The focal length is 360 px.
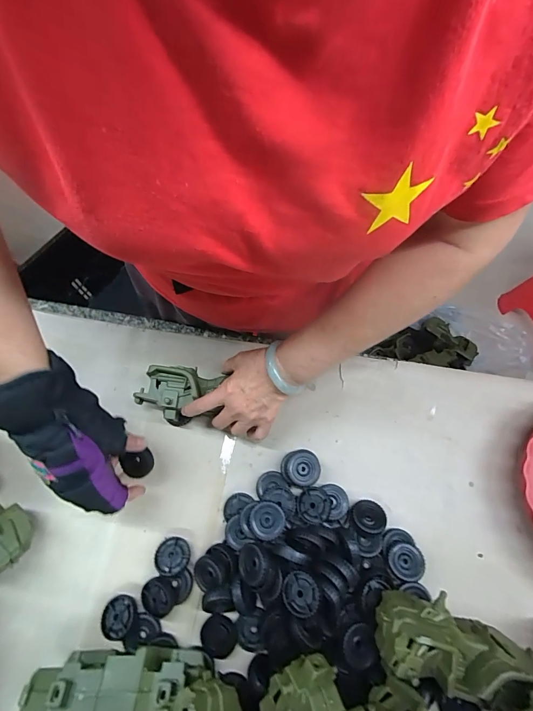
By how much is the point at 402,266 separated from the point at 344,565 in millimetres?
334

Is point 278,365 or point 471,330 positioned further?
point 471,330

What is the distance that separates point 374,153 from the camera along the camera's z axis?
0.176 metres

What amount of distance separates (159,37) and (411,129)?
0.369 ft

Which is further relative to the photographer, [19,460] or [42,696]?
[19,460]

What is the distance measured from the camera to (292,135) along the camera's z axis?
171mm

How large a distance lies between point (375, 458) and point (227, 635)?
288 mm

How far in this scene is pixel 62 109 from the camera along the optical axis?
6.03 inches

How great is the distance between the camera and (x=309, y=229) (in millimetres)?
209

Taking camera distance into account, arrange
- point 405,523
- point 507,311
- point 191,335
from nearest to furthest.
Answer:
1. point 405,523
2. point 191,335
3. point 507,311

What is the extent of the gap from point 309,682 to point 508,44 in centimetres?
47.8

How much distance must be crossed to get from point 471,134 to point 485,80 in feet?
0.079

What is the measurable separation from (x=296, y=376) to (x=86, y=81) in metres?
0.310

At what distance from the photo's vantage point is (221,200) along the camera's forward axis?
19.4 cm

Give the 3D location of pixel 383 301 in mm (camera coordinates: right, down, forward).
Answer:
(109, -51, 335)

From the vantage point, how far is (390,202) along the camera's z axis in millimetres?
195

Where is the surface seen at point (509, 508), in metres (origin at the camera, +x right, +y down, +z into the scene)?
(0.328, 0.207, 0.486)

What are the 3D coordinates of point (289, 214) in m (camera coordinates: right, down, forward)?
(0.013, -0.079, 0.202)

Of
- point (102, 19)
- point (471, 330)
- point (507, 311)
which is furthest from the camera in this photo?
point (507, 311)

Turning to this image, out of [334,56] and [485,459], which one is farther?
[485,459]

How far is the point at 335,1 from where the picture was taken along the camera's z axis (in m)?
0.135

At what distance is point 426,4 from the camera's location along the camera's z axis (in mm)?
136

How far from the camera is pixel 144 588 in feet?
1.452
